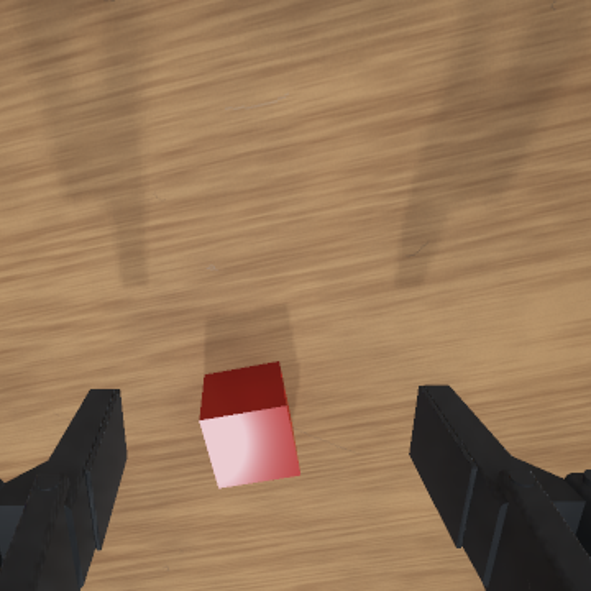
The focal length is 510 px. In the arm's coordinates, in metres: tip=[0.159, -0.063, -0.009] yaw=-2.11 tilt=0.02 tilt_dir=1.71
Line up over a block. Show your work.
Block: at (248, 426)
Spot straight below the gripper: (261, 349)
Gap right in the image ≈ -0.005 m
Gap up in the image ≈ -0.013 m
Image right, in the arm's axes = (cos(yaw), sin(yaw)) = (cos(-2.11), sin(-2.11)) = (-0.513, -0.858)
Image up, in the arm's axes = (-sin(yaw), cos(yaw)) = (0.858, -0.513)
Move = gap right * image right + gap up * image up = -0.005 * (-0.513, -0.858) + (-0.013) * (0.858, -0.513) = (-0.009, 0.011) m
New position = tip + move = (0.159, -0.063) + (-0.009, 0.011) = (0.150, -0.052) m
Distance to move = sqrt((-0.009)^2 + 0.011^2) = 0.014 m
Already lined up (within 0.02 m)? 0.014 < 0.02, so yes
